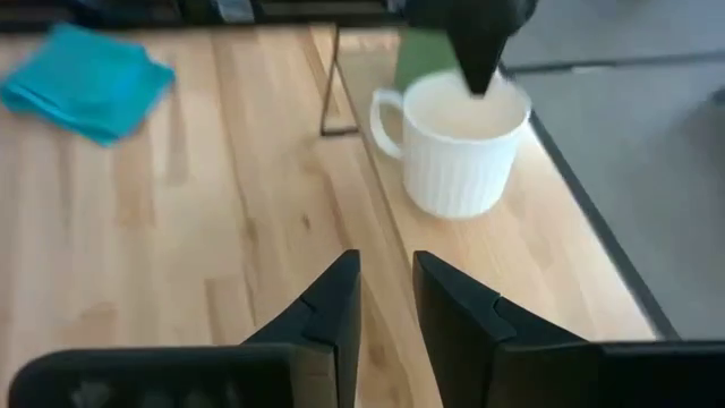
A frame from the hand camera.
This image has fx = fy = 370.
How far from the camera would you say the shelf @ 544,227 is?
Maybe 0.354 m.
Camera-to-pixel 513,109 range?
About 0.273 m from the camera.
Say the depth of pixel 694,264.
Roughly 1.661 m from the viewpoint.
Is pixel 543,154 nearer to the camera than the folded teal cloth @ 84,78, or the other way round?
Pixel 543,154.
Distance of pixel 494,274 from camera < 0.2 m?
nope
From the shelf @ 544,227, how far is the folded teal cloth @ 84,78?
Close to 0.589 m.
Would you say pixel 76,201 or pixel 154,82 is farther from the camera?
Pixel 154,82 lies farther out.
